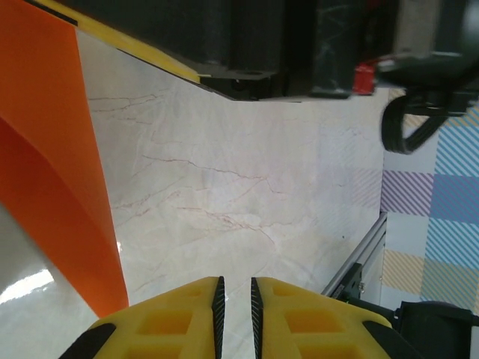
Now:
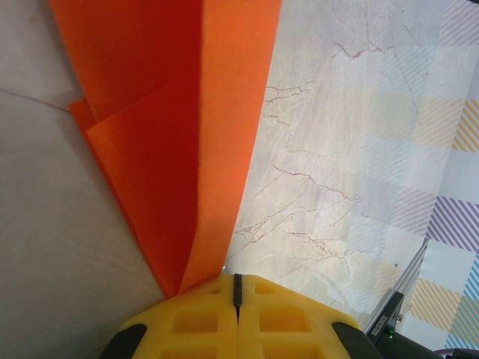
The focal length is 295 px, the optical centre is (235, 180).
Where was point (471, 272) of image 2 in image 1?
[427, 235]
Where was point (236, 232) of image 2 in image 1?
[115, 207]
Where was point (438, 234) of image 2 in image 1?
[394, 205]
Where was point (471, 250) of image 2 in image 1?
[423, 215]
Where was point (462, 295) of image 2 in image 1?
[425, 258]
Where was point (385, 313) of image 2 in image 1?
[342, 282]
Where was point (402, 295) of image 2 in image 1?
[360, 264]
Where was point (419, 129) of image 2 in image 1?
[327, 112]
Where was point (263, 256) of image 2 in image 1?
[153, 227]
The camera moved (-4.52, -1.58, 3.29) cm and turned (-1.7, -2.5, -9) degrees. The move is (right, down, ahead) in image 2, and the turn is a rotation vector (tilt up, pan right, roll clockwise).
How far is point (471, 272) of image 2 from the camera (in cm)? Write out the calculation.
Same point in image 1: (427, 235)
Lens distortion: small
Without the rotation = (427, 235) rotated by (1.7, 2.5, 9) degrees = (434, 258)
Shift in x = 434 - 471 = -37 px
Pixels from centre = 434 - 235 = 199 px
Depth = (focal length · move right - pixels from centre · move ahead) / shift = (295 · (-4.52) - 199 · 3.29) / (-37) = (-1333.4 - 654.71) / (-37) = -1988.11 / (-37) = 53.7 cm
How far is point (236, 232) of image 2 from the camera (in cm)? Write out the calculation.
Same point in image 1: (115, 207)
Lens distortion: small
Without the rotation = (115, 207) rotated by (1.7, 2.5, 9) degrees = (128, 180)
Shift in x = 128 - 236 = -108 px
Pixels from centre = 128 - 235 = -107 px
Depth = (focal length · move right - pixels from centre · move ahead) / shift = (295 · (-4.52) - (-107) · 3.29) / (-108) = (-1333.4 - (-352.03)) / (-108) = -981.37 / (-108) = 9.1 cm
